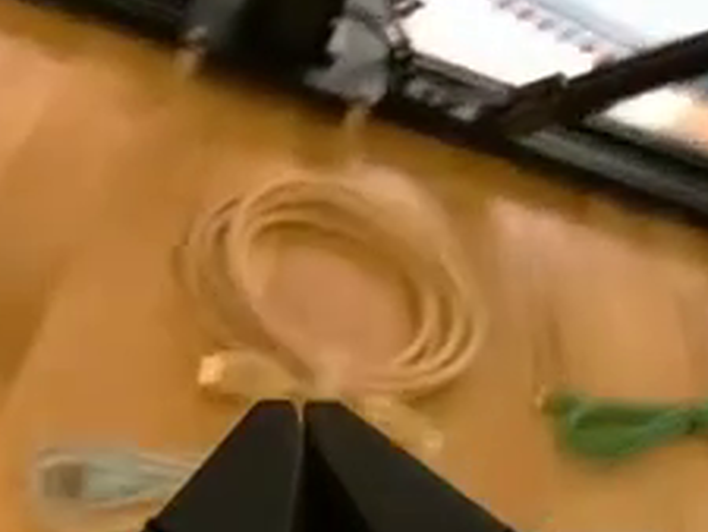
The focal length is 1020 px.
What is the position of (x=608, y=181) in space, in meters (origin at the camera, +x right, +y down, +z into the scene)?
(0.157, -0.054, 0.674)

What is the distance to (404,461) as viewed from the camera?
0.091m

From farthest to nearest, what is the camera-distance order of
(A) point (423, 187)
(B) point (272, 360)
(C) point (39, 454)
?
(A) point (423, 187) → (B) point (272, 360) → (C) point (39, 454)

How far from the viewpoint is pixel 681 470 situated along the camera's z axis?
1.709ft

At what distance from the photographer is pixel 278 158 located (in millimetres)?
582

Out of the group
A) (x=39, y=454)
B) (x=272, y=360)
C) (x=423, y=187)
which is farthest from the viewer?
(x=423, y=187)

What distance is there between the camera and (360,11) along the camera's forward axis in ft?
2.036

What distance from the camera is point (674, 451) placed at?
52.9 cm

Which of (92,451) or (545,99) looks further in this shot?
(545,99)

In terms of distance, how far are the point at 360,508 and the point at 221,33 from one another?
0.564m

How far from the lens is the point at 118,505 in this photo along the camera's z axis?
38.1cm

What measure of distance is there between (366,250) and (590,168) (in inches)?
7.46

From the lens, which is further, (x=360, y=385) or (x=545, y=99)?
(x=545, y=99)

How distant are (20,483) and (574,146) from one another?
434 mm

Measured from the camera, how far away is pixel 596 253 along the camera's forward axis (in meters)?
0.632

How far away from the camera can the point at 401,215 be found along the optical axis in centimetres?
58.4

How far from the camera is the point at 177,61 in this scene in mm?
619

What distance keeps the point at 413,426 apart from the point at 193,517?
400 mm

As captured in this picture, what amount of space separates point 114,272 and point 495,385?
0.193m

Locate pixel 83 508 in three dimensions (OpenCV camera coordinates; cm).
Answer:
(-10.3, 9.2, 37.5)

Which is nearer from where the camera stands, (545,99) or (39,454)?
(39,454)

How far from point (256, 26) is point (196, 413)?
27.9cm

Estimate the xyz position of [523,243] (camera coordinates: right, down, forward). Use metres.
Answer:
(0.095, -0.013, 0.610)
